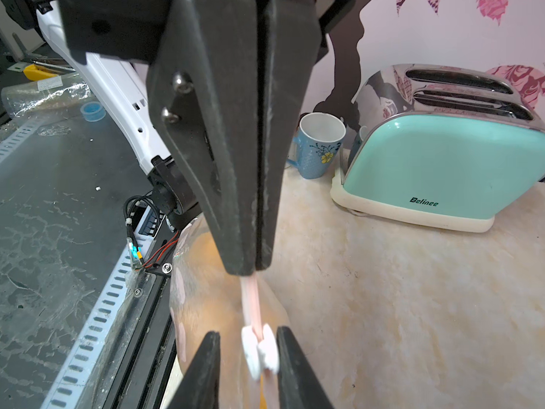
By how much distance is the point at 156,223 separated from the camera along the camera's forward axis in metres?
0.410

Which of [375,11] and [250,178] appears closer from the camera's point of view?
[250,178]

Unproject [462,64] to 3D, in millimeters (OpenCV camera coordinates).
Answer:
(347, -241, 493)

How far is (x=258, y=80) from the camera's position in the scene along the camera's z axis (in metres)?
0.079

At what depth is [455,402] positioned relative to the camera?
13.06 inches

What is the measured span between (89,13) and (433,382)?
0.458 metres

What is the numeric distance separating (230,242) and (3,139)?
2.333 ft

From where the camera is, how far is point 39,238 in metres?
0.371

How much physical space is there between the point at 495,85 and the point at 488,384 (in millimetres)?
395

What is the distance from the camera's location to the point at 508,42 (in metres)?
0.462

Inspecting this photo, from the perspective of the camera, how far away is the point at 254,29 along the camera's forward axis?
2.82 inches

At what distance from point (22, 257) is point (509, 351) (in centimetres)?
72.4

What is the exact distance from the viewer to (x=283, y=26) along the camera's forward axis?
0.077 meters

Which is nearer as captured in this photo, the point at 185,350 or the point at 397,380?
the point at 185,350

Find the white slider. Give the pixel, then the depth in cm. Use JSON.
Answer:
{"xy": [259, 351], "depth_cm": 8.4}

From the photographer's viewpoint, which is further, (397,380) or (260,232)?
(397,380)

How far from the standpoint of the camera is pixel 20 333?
0.972ft

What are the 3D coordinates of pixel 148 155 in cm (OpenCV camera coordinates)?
(-15.6, -5.7, 29.4)

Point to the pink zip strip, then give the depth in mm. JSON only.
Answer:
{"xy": [251, 299], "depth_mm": 89}
